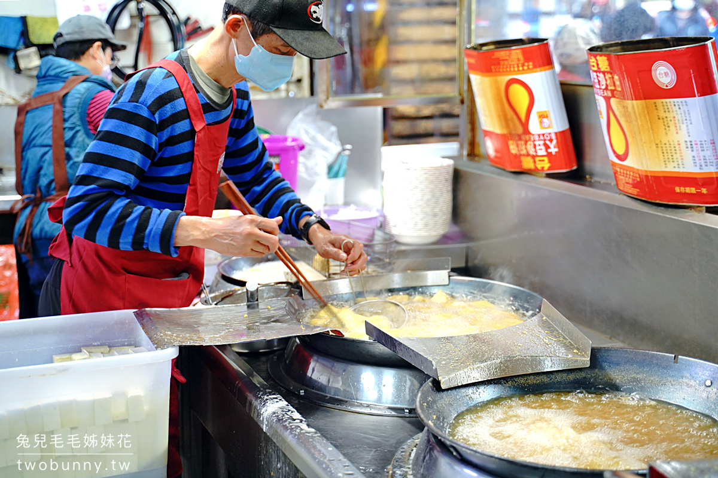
the red and yellow tin @ <521, 105> span	0.37 m
the gray cap @ <86, 31> span	0.25 m
Distance (the man wearing black cap @ <46, 146>, the red and yellow tin @ <521, 105>)	1.61 m
the gray cap @ <86, 31> z distance from camera	3.53 m
closer to camera (the long wooden chopsticks @ <280, 251> vs the man wearing black cap @ <46, 146>)	the long wooden chopsticks
